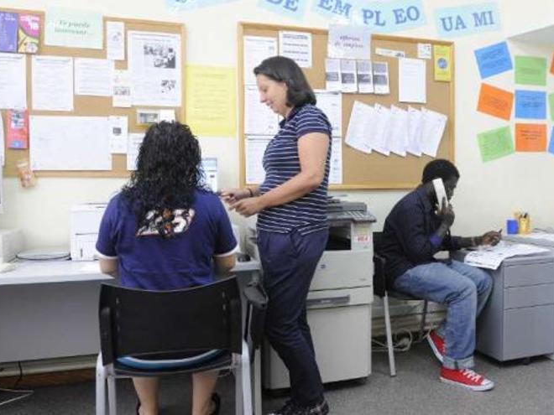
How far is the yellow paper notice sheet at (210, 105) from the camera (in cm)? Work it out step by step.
Edge pixels: (210, 65), (210, 136)
True span ≈ 38.2 cm
Apparent span = 136 - 65 = 71 px
Focal length ≈ 510 px
Depth = focal length · true span / apparent span = 510 · 38.2 / 71 = 274.4 cm
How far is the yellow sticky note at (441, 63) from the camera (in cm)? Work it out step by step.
Edge pixels: (443, 44), (443, 81)
True span ≈ 23.8 cm
Apparent span = 81 - 44 = 37 px
Depth = focal length · true span / apparent span = 510 · 23.8 / 37 = 328.1 cm
